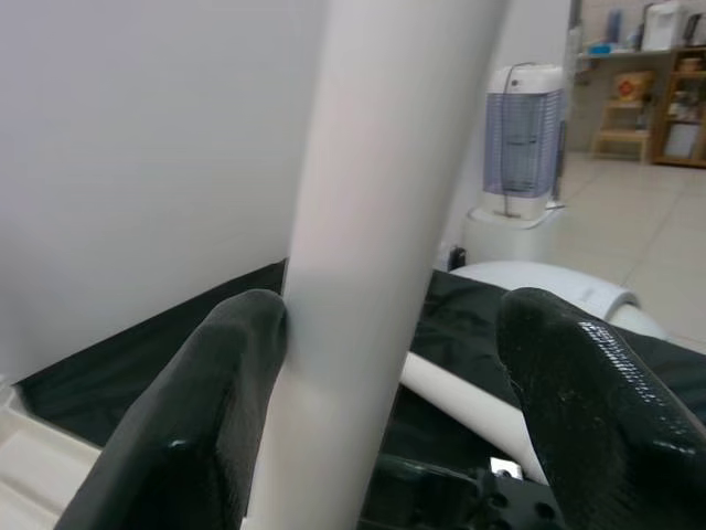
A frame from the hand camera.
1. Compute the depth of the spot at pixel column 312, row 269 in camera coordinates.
Roughly 9.2 cm
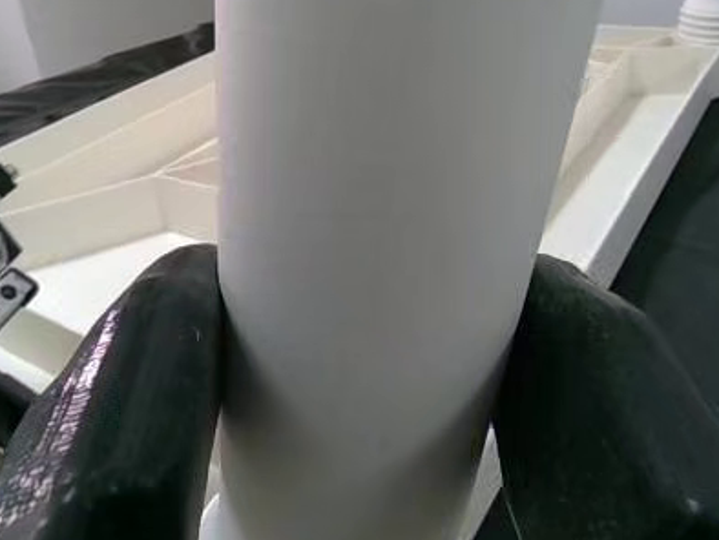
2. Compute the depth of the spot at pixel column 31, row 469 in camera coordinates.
Roughly 5.8 cm
